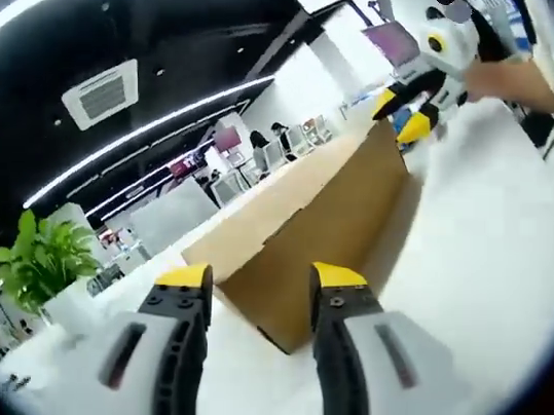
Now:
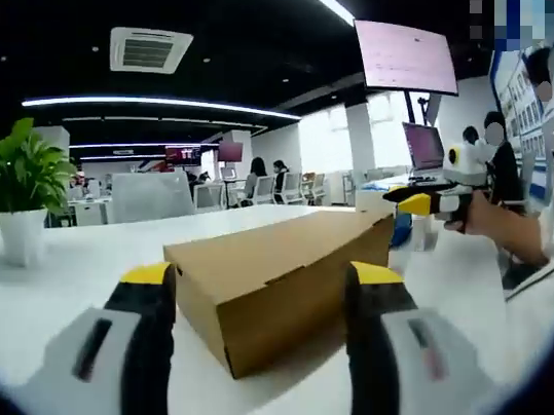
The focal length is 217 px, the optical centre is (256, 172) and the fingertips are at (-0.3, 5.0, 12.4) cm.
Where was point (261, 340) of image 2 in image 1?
[296, 304]
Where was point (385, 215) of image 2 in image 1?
[374, 122]
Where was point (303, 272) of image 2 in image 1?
[305, 213]
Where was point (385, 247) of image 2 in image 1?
[396, 153]
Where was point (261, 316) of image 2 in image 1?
[281, 278]
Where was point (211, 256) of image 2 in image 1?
[217, 240]
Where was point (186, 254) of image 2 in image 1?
[201, 249]
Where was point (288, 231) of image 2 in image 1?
[286, 182]
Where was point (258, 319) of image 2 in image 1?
[279, 283]
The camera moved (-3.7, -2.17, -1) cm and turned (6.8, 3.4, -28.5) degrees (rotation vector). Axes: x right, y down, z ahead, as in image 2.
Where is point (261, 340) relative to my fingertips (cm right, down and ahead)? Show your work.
Match in image 1: (296, 304)
Lens distortion: too large to triangulate
Depth by eye ≈ 13.5 cm
Right of the camera ≈ 0.4 cm
Down from the camera ≈ 13.4 cm
From the fingertips = (right, down, depth) − fingertips = (0.4, 13.4, 13.5) − (-0.3, 5.0, 12.4) = (0.7, 8.4, 1.1) cm
If I closed now, would that point be between the fingertips? no
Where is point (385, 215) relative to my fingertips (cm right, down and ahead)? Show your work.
Match in image 1: (374, 122)
Lens distortion: too large to triangulate
Depth by eye ≈ 27.6 cm
Right of the camera ≈ 19.2 cm
Down from the camera ≈ 6.3 cm
From the fingertips = (right, down, depth) − fingertips = (19.2, 6.3, 27.6) − (-0.3, 5.0, 12.4) = (19.5, 1.3, 15.2) cm
If I closed now, would that point be between the fingertips? no
